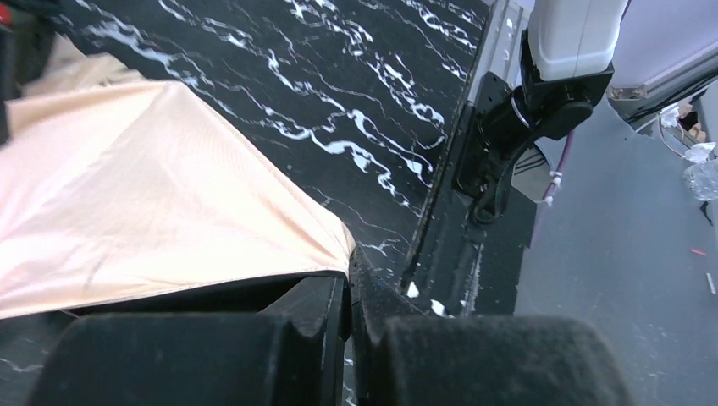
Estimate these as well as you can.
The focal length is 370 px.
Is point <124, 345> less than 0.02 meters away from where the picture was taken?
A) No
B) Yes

A) No

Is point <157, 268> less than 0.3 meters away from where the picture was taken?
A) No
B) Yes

B) Yes

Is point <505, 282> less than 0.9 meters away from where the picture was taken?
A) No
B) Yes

B) Yes

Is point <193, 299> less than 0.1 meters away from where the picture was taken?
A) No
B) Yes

A) No

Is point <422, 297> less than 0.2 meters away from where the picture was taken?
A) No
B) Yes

A) No

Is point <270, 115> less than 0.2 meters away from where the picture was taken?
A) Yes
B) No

B) No

